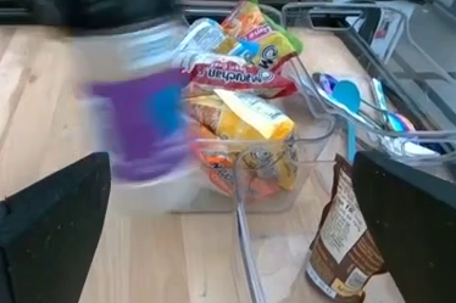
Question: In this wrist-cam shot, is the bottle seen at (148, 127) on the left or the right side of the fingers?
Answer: left

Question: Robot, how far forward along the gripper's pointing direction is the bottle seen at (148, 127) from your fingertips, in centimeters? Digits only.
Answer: 5.2

